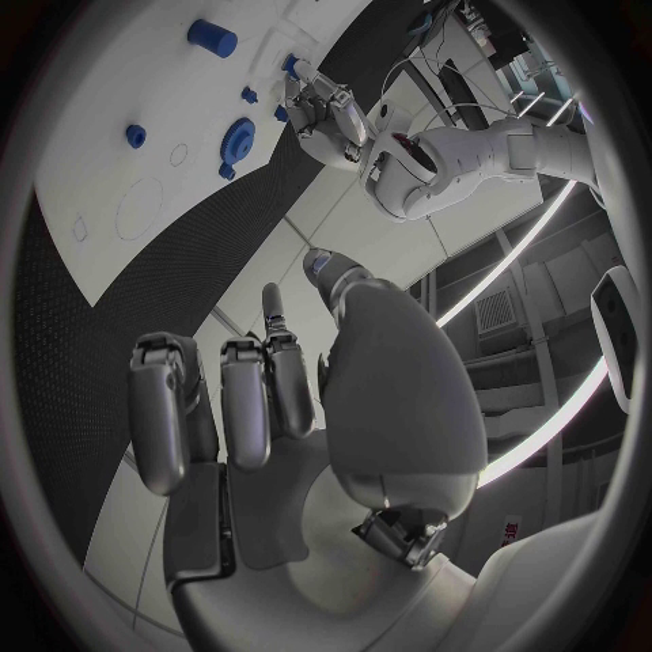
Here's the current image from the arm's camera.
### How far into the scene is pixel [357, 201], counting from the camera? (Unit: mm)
I'd say 1235 mm.

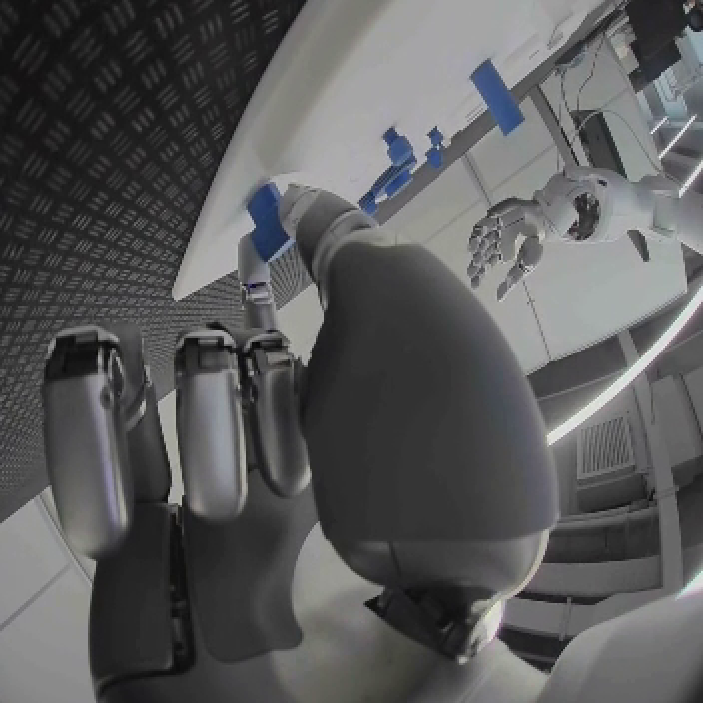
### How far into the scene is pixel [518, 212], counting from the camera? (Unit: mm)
I'd say 410 mm.

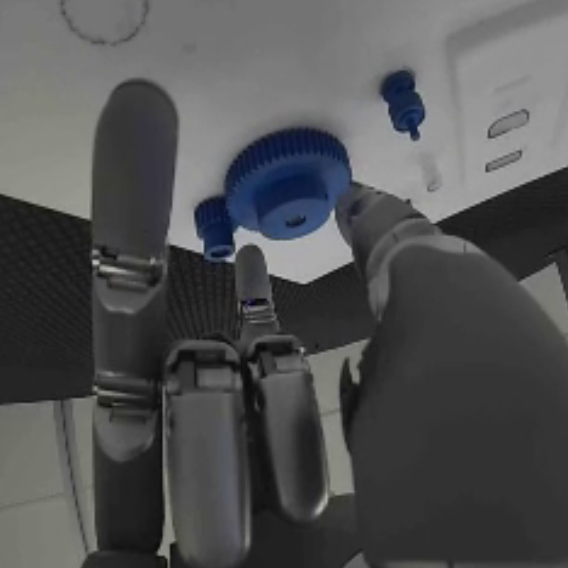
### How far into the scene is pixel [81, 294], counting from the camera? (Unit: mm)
I'd say 242 mm.

